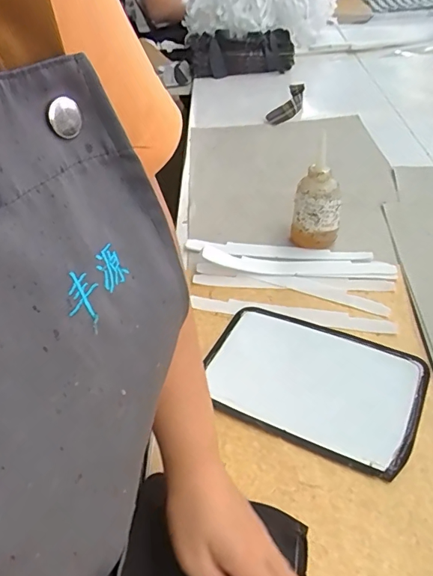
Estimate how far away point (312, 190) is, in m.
0.603
